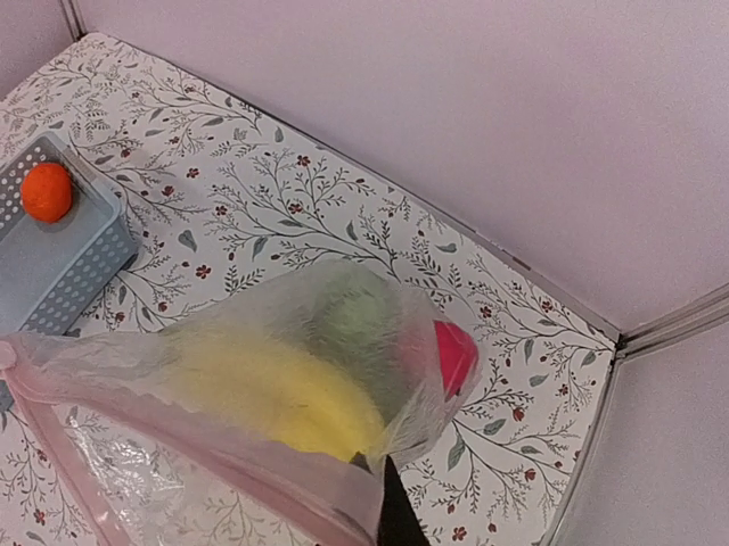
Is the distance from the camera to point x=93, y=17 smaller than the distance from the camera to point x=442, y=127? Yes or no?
No

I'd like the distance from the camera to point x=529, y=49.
About 0.277 metres from the camera.

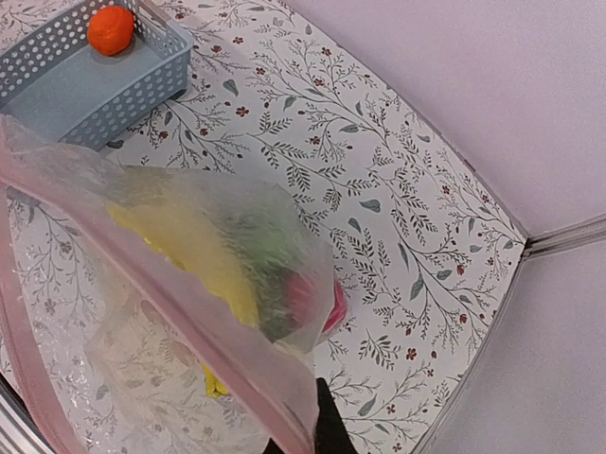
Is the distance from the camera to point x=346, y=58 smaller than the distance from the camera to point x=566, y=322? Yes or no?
No

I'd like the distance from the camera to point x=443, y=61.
About 0.416 metres from the camera.

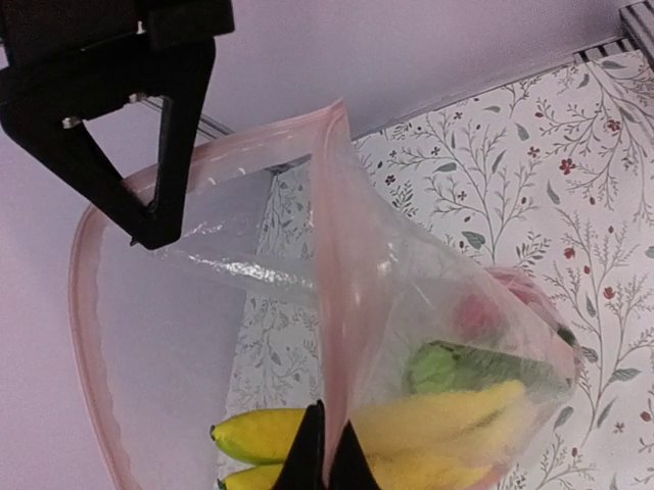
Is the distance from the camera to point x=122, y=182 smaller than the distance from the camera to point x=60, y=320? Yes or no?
Yes

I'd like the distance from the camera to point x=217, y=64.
About 0.524 metres from the camera.

